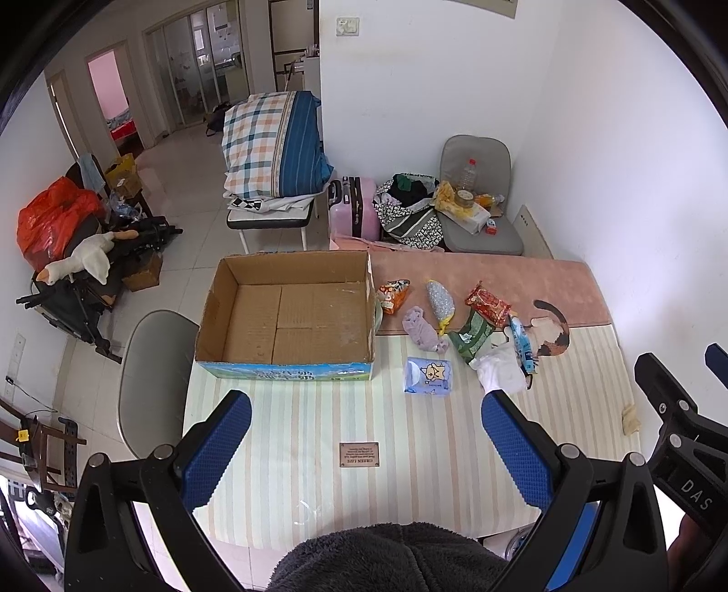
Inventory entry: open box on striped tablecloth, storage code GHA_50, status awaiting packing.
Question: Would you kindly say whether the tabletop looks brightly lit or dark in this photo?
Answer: Brightly lit

Question: Report the point-to-point distance between the green snack packet at [470, 335] and the lilac crumpled cloth at [421, 329]. A rough figure will do. Write numbers in words.
Answer: Eleven centimetres

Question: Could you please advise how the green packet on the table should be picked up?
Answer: Grip it gently, without crushing it

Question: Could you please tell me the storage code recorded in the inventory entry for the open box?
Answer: GHA_50

Question: What depth would a depth sensor at the camera report for the pale striped cloth at [410, 455]? A rough figure will do. Write numbers in words.
Answer: Forty-eight centimetres

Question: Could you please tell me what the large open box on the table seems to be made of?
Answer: Cardboard

